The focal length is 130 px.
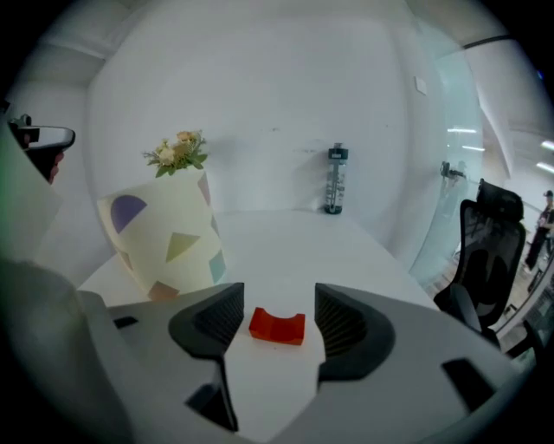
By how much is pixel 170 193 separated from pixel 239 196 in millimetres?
400

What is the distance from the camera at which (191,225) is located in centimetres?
14.9

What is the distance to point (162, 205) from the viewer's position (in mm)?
112

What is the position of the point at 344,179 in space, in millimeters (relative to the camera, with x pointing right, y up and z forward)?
(243, 147, 430)

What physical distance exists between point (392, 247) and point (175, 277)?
3.162 feet

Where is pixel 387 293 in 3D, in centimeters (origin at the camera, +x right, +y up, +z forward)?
(19.3, -12.8, 17.1)

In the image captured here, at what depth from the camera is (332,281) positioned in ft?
0.696

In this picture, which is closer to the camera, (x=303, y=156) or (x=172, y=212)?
(x=172, y=212)

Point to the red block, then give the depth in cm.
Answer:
(277, 326), 13.2 cm

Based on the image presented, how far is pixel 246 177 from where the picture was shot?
18.90 inches

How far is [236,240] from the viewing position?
33.6cm

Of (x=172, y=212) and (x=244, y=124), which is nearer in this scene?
(x=172, y=212)

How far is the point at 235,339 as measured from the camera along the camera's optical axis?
0.128m

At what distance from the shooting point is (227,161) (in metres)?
0.455

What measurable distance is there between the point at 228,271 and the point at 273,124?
478mm

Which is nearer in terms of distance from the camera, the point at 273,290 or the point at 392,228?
the point at 273,290

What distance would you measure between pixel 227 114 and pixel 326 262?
0.568m

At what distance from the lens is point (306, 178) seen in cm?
48.2
